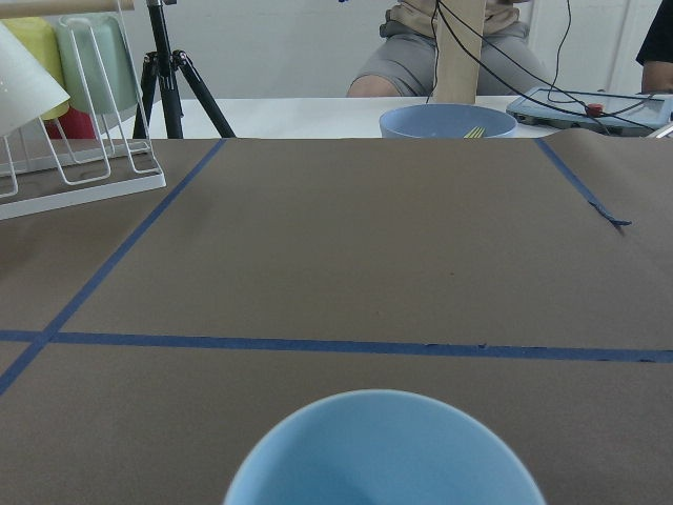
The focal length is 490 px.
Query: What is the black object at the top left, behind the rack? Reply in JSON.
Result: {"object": "tripod"}
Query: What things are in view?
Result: In view are a white rack holding cups, a black tripod, a blue bowl, blue tape on a brown surface, black cables, a light blue rounded object in front, and people in the background.
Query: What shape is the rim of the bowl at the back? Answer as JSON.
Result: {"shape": "round"}
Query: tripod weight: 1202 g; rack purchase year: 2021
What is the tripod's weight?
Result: The tripod weighs 1202 g.
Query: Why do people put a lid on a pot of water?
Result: A lid traps heat, so the water boils faster.
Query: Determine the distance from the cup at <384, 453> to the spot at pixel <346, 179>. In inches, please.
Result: 15.4 in.
